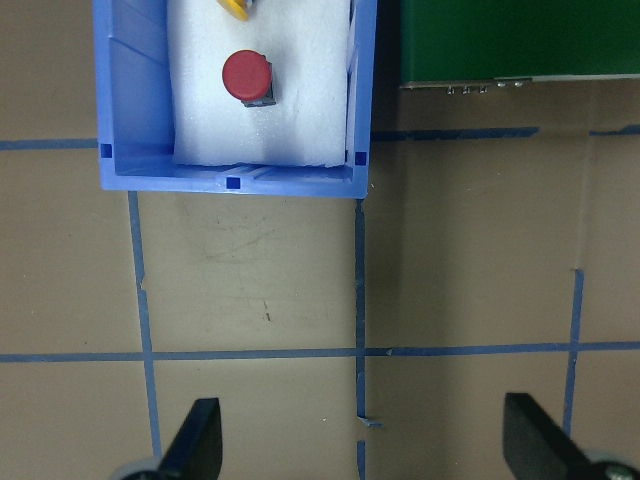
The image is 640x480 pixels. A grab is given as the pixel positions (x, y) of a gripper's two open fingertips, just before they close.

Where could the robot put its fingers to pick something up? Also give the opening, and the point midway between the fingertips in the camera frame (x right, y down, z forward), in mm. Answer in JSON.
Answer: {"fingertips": [[228, 107], [277, 53]], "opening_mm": 61, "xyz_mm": [-59, -135, 389]}

